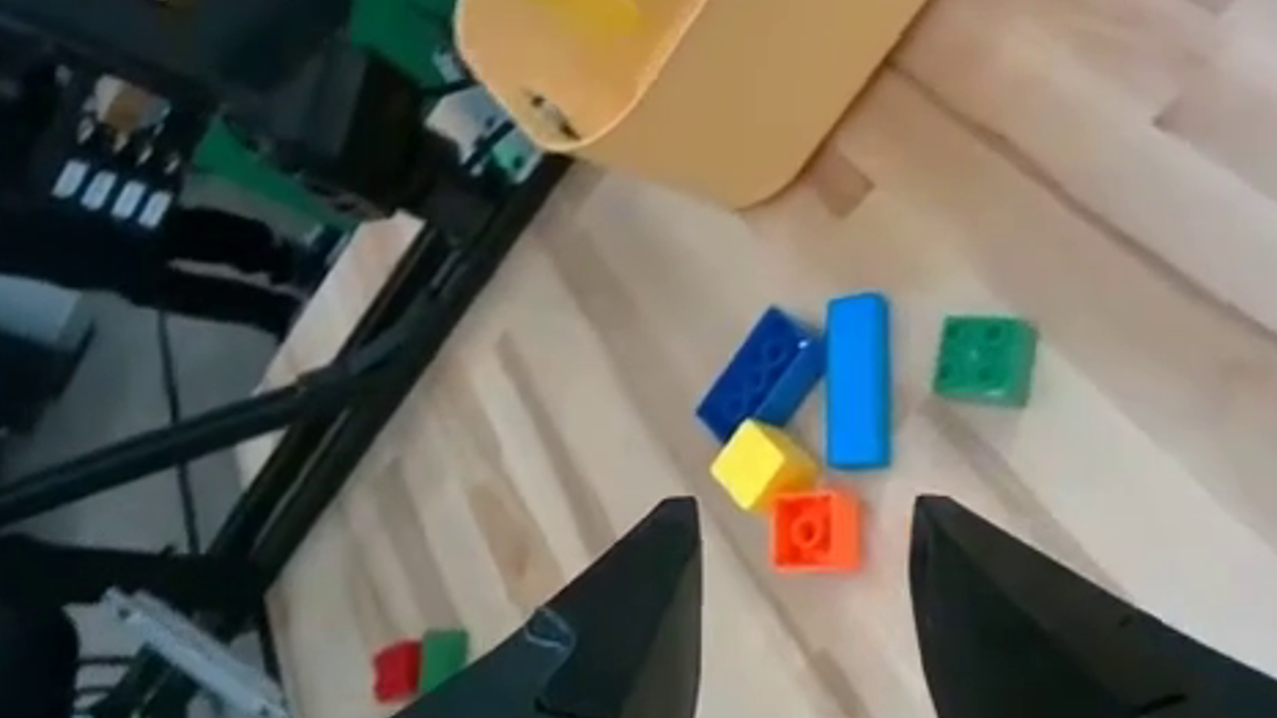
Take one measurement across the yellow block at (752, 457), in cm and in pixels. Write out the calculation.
Actual size ≈ 3.4 cm
Edges: (732, 437), (786, 492)
Size in pixels = √((786 − 732)² + (492 − 437)²) = 77 px
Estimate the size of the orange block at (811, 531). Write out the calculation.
Actual size ≈ 3.7 cm
Edges: (774, 531), (859, 531)
Size in pixels = 859 − 774 = 85 px
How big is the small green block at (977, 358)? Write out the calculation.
Actual size ≈ 3.5 cm
Edges: (940, 353), (1032, 366)
Size in pixels = √((1032 − 940)² + (366 − 353)²) = 93 px
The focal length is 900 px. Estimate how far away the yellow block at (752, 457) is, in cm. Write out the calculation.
Distance from the camera = focal length × actual size / size in pixels = 900 × 3.4 / 77 = 39.7 cm
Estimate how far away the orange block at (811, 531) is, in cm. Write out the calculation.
Distance from the camera = focal length × actual size / size in pixels = 900 × 3.7 / 85 = 39.2 cm
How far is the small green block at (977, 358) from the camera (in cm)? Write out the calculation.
Distance from the camera = focal length × actual size / size in pixels = 900 × 3.5 / 93 = 33.9 cm
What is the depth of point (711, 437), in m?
0.446
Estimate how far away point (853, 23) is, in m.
0.392
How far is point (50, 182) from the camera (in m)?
1.504
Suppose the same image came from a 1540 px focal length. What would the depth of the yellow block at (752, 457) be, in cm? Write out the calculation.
Distance from the camera = focal length × actual size / size in pixels = 1540 × 3.4 / 77 = 68.0 cm
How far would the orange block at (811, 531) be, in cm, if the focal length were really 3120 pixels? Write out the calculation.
Distance from the camera = focal length × actual size / size in pixels = 3120 × 3.7 / 85 = 135.8 cm
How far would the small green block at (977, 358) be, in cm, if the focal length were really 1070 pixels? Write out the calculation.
Distance from the camera = focal length × actual size / size in pixels = 1070 × 3.5 / 93 = 40.3 cm
